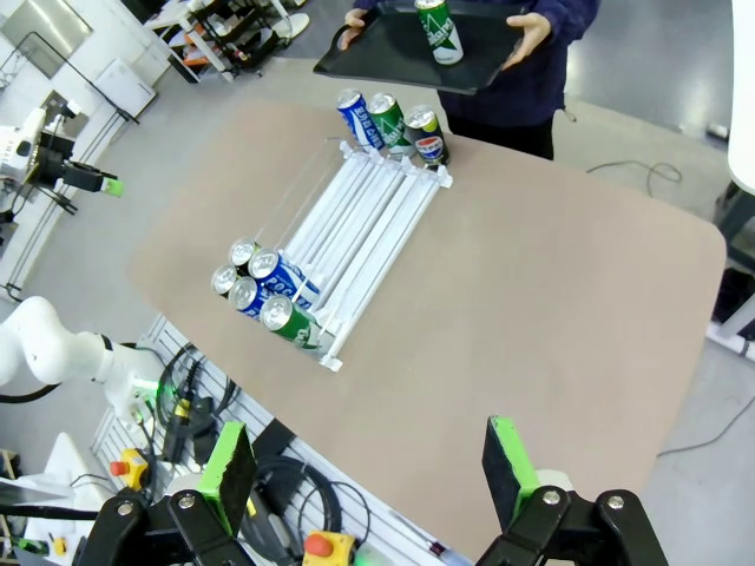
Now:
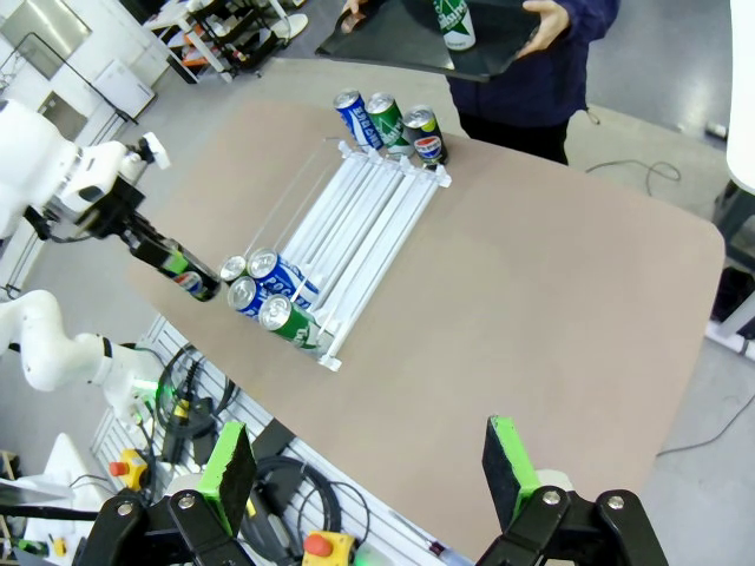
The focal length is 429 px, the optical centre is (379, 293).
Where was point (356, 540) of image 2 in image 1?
[357, 540]
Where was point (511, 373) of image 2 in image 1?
[512, 373]
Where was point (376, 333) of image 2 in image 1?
[377, 333]
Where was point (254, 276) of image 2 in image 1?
[255, 276]
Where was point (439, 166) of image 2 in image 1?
[440, 167]
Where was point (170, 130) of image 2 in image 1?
[171, 129]
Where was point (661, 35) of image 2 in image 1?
[662, 36]
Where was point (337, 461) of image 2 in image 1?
[338, 461]
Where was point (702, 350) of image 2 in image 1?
[703, 351]
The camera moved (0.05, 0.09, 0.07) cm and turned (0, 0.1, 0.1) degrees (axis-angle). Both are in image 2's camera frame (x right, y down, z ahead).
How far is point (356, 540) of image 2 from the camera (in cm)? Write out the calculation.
In image 1: (357, 540)
Lens distortion: too large to triangulate
Depth by eye ≈ 67.4 cm
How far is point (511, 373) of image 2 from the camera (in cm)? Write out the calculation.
In image 1: (512, 373)
Lens distortion: small
With the camera's turn undone = (512, 373) rotated by (0, -0.1, -0.1) degrees = (511, 373)
Parallax in x = 511 − 511 = 0 px, too small to triangulate
Depth by eye ≈ 56.3 cm
